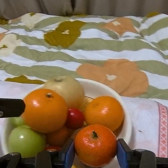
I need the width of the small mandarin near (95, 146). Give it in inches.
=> about 1.4 in
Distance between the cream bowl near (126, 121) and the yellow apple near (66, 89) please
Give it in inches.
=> about 3.9 in
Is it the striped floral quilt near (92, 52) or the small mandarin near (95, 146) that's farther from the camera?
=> the striped floral quilt
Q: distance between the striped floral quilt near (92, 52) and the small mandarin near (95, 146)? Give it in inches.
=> about 27.2 in
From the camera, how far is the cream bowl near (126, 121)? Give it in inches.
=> about 9.6 in
